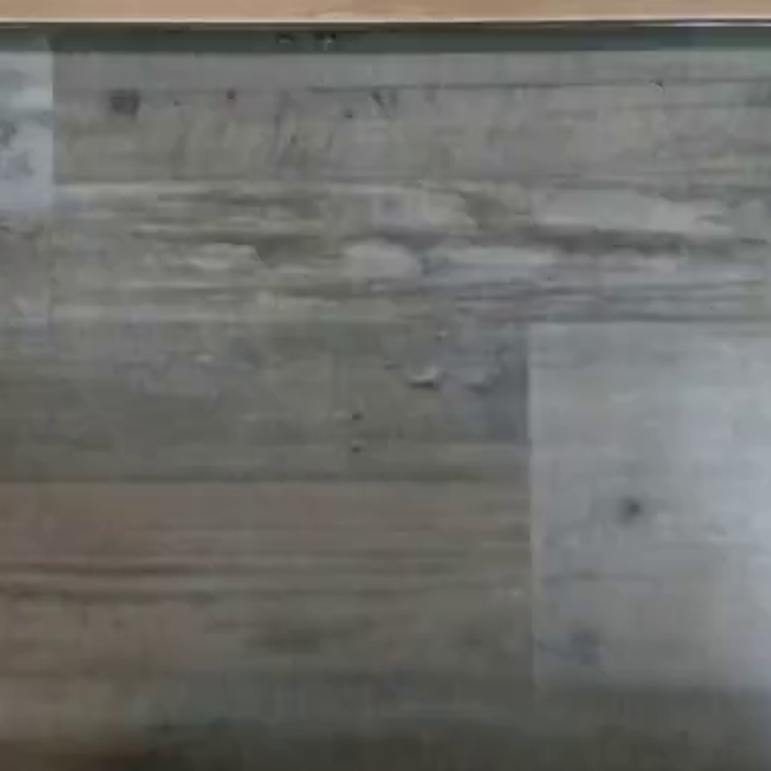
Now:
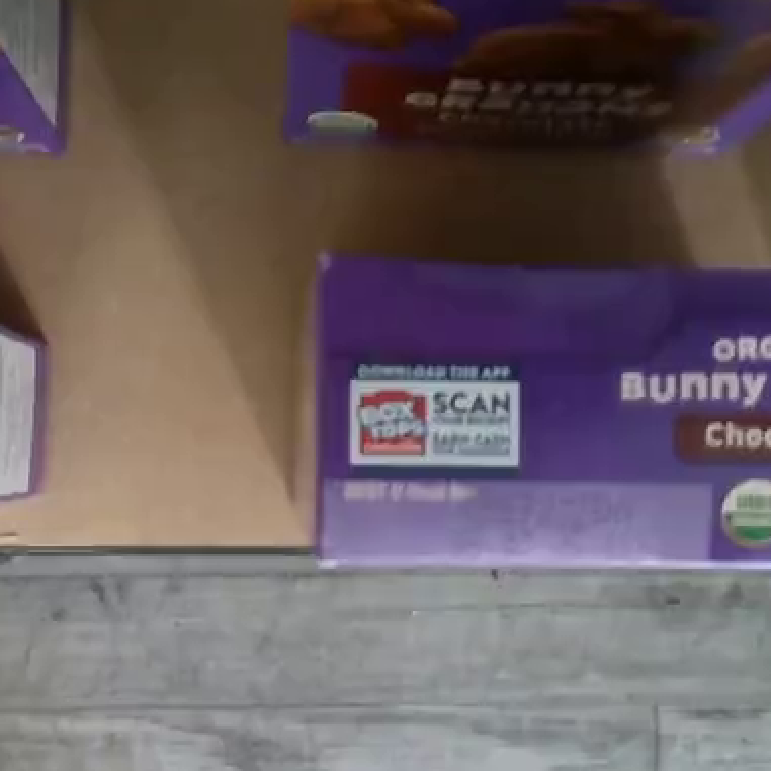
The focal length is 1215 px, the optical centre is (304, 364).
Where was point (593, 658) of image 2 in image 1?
[730, 142]
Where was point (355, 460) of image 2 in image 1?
out of view
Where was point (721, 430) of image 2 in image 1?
out of view
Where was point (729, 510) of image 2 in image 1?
out of view
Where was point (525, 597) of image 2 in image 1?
[682, 100]
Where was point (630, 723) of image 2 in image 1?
[756, 186]
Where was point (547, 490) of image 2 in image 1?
out of view
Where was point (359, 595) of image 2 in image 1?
[562, 100]
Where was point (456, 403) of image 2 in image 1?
out of view
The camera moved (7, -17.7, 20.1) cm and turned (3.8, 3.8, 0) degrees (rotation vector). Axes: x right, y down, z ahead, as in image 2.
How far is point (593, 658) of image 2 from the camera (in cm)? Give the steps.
Match in image 1: (730, 142)
Lens distortion: small
Without the rotation = (730, 142) rotated by (-3.8, -3.8, 0) degrees = (638, 228)
Shift in y = 228 - 658 = -430 px
Pixels from centre = 228 - 364 = -136 px
Depth = (focal length * move down - pixels from centre * move ahead) / shift = (1215 * (-17.7) - (-136) * 20.1) / (-430) = (-21505.5 - (-2733.6)) / (-430) = -18771.9 / (-430) = 43.7 cm
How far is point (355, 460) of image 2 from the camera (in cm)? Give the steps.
Match in image 1: out of view, so can't triangulate
Depth: about 17.7 cm
